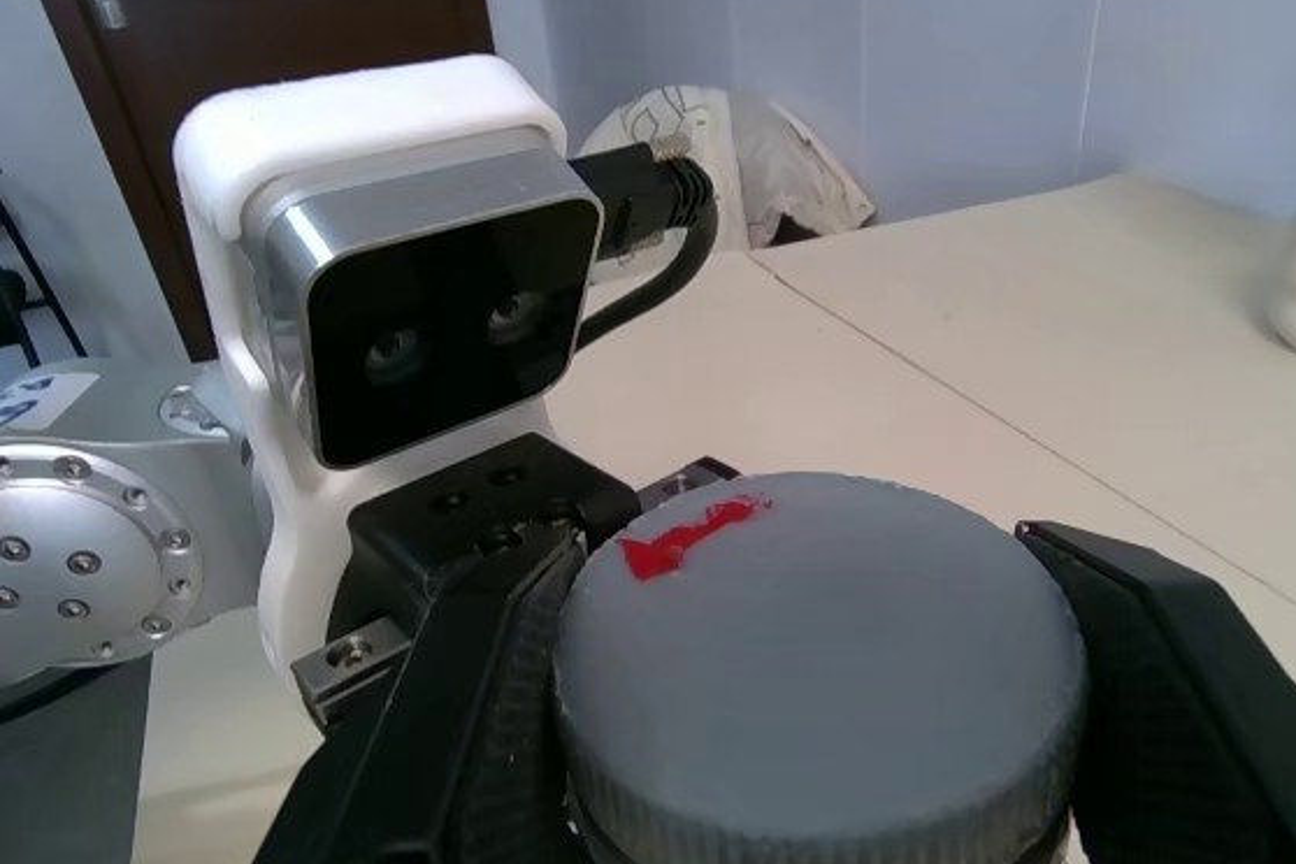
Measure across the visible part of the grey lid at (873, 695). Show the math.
Actual span ≈ 4.4 cm
Edges: (558, 695), (1083, 695)
Span in pixels = 1083 - 558 = 525 px
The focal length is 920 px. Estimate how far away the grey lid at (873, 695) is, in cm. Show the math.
Distance from the camera = focal length × actual span / span in pixels = 920 × 4.4 / 525 = 7.7 cm
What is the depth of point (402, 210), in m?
0.108
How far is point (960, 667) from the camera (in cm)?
7.7
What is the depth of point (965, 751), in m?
0.070
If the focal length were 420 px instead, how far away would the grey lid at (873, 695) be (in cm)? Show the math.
Distance from the camera = focal length × actual span / span in pixels = 420 × 4.4 / 525 = 3.5 cm
